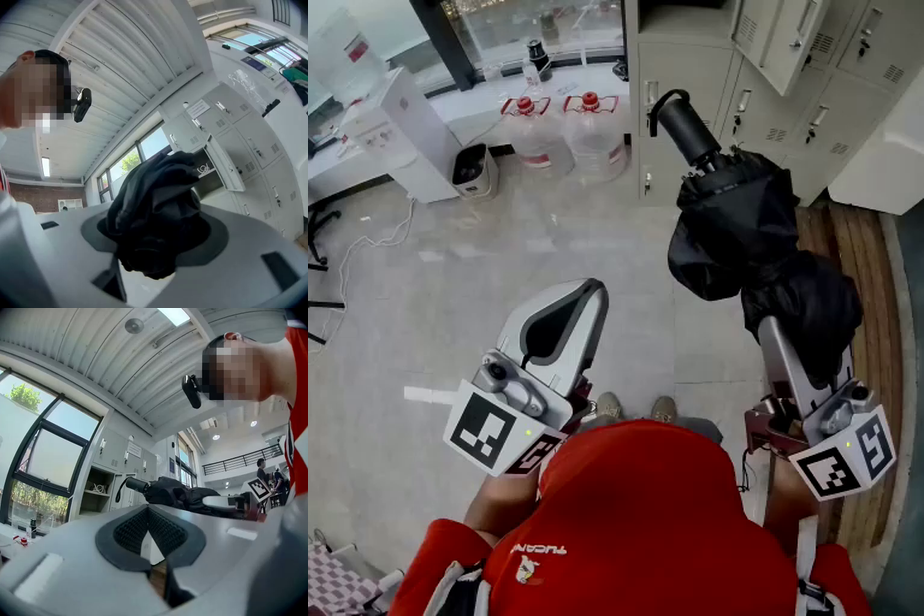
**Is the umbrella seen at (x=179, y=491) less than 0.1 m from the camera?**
No

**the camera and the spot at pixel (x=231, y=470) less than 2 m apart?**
No

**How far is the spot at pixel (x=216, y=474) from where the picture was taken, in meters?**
5.89 m

